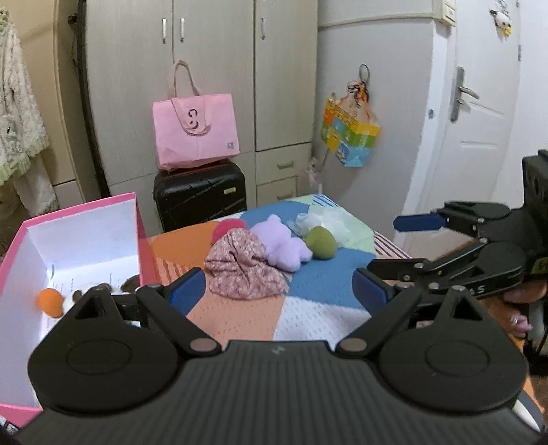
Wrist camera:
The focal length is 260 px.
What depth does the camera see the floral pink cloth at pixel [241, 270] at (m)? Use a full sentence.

The floral pink cloth at pixel [241, 270] has a depth from the camera of 0.318 meters.

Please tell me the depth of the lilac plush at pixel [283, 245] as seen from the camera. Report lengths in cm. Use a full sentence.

The lilac plush at pixel [283, 245] appears at a camera distance of 35.8 centimeters.

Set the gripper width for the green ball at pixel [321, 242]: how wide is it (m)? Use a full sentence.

The green ball at pixel [321, 242] is approximately 0.039 meters in width.

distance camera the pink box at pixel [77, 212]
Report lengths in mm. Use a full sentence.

Seen from the camera, the pink box at pixel [77, 212] lies at a depth of 283 millimeters.

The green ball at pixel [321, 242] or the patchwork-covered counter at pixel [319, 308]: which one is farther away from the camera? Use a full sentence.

Comparing the patchwork-covered counter at pixel [319, 308] and the green ball at pixel [321, 242], the more distant object is the green ball.

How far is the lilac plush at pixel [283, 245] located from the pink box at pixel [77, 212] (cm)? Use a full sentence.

Between the lilac plush at pixel [283, 245] and the pink box at pixel [77, 212], the distance is 30.5 centimeters.

